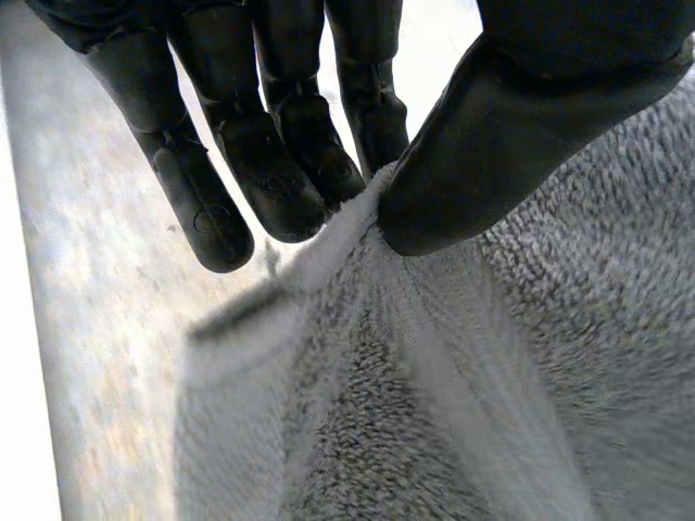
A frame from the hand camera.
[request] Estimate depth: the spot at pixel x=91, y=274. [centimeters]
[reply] 63.4 cm.
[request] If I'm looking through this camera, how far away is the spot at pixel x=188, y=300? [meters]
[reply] 0.598 m.
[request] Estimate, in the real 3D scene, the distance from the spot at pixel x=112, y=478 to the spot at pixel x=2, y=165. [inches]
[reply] 22.1 in.
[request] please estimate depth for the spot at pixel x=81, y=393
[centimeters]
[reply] 55.9 cm.
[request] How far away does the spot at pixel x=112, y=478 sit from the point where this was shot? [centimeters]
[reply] 51.1 cm.
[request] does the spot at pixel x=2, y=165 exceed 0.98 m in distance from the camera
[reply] Nope.
